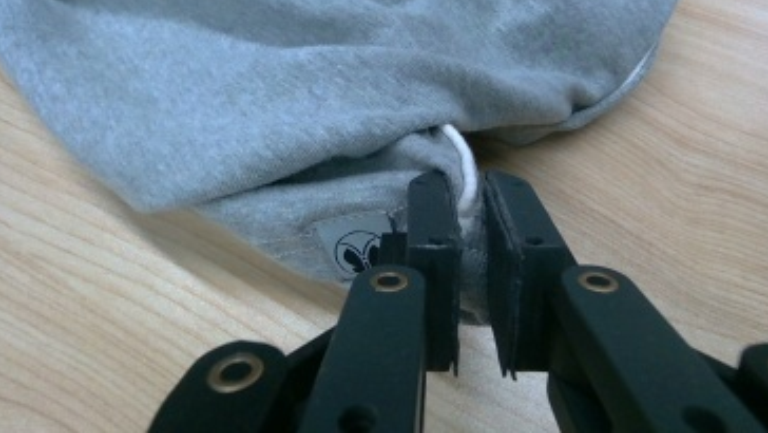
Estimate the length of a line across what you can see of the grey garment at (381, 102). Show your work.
Physical span ≈ 19.7 cm
Endpoints: (32, 102), (615, 102)
Span in the image = 615 − 32 = 583 px
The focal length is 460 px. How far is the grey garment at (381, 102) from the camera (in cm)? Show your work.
Distance from the camera = focal length × physical span ÷ span in the image = 460 × 19.7 ÷ 583 = 15.5 cm
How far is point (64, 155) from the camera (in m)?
0.163
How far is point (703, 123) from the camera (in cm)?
17.8
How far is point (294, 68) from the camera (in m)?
0.110
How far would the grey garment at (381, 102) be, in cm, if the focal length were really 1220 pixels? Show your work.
Distance from the camera = focal length × physical span ÷ span in the image = 1220 × 19.7 ÷ 583 = 41.2 cm
